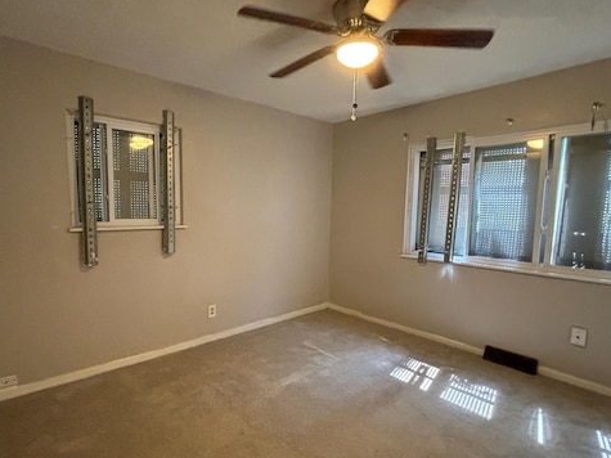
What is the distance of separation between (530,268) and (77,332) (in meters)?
3.55

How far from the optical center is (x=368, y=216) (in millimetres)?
3910

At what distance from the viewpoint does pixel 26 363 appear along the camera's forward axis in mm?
2174

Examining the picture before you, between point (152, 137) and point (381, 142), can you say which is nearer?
point (152, 137)

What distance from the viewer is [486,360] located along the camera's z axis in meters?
2.98

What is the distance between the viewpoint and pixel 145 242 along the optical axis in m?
2.72

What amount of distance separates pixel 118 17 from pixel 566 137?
10.3 ft

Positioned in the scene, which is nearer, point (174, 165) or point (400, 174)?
point (174, 165)

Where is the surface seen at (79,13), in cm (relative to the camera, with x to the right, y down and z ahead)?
(-123, -117, 183)

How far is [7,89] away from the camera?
6.74 ft

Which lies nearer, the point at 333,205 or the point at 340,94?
the point at 340,94

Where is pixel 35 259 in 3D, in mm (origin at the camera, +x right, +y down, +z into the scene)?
(-1834, 207, 2195)

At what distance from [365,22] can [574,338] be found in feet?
8.76

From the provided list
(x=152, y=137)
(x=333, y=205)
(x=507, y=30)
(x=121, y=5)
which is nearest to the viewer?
(x=121, y=5)

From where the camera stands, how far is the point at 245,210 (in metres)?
3.42

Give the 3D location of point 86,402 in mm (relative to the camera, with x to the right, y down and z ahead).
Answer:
(-1440, 1138, 2112)

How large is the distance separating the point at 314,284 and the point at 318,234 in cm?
63

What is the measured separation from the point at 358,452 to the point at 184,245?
2.08 m

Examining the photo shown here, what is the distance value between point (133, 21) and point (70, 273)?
171cm

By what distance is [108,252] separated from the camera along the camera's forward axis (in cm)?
252

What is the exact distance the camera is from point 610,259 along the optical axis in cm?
259

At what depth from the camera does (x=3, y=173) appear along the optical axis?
6.75 ft

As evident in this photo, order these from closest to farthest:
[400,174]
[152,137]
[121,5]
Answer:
1. [121,5]
2. [152,137]
3. [400,174]
